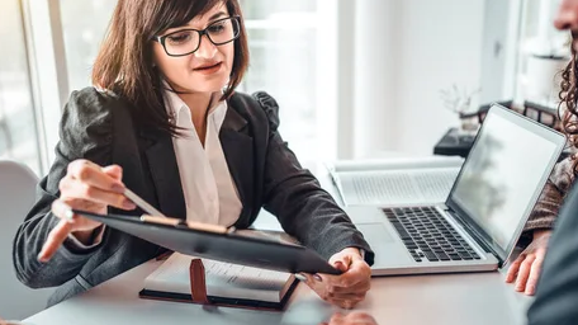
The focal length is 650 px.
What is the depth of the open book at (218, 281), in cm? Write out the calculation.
Opposite edges: (148, 275), (294, 290)
Physical size ≈ 24.3 cm
Size in the image = √((294 − 148)² + (290 − 275)²) = 147 px
Distance = focal length × physical size / size in the image = 650 × 24.3 / 147 = 107.4 cm
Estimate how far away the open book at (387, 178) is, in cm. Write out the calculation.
Opposite edges: (328, 173), (461, 167)
Physical size ≈ 35.5 cm
Size in the image = √((461 − 328)² + (173 − 167)²) = 133 px
Distance = focal length × physical size / size in the image = 650 × 35.5 / 133 = 173.5 cm
